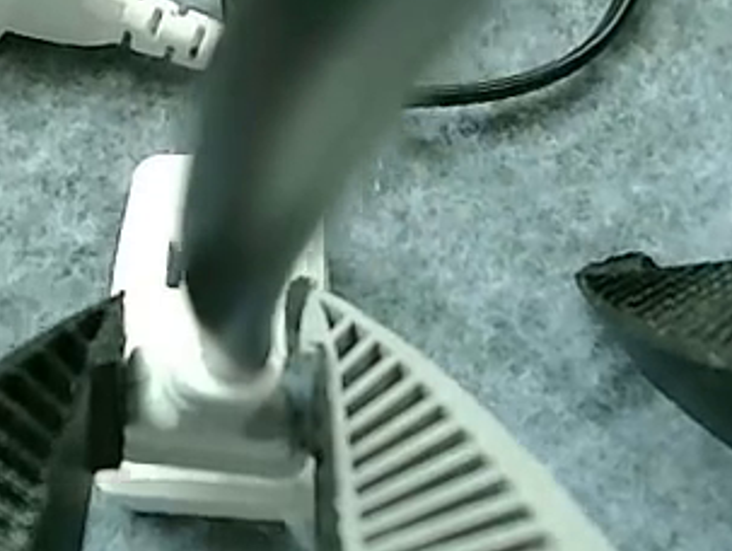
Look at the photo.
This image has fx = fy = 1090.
Operator: Would the surface at (146, 399) be farther from the viewpoint than the surface at (411, 392)?
Robot: Yes
Operator: Depth to the surface at (568, 508), please. (Unit: mm)
Robot: 98 mm
Operator: Please report the distance between the lens and the surface at (78, 368). (Unit: mm)
Robot: 118 mm
Operator: how far away is the surface at (146, 399) from the surface at (18, 380)
(Unit: mm)
Robot: 25 mm
Operator: What is the depth value of the surface at (479, 414) (mm)?
Robot: 108 mm
Operator: What's the z-distance of the surface at (18, 380) from the camera (mm)?
Robot: 111 mm
Operator: Give me the range from the camera to the surface at (341, 472). (Unit: mm)
Robot: 104 mm
Operator: Distance, the surface at (568, 508) to the surface at (411, 392) (mm)?
Robot: 20 mm
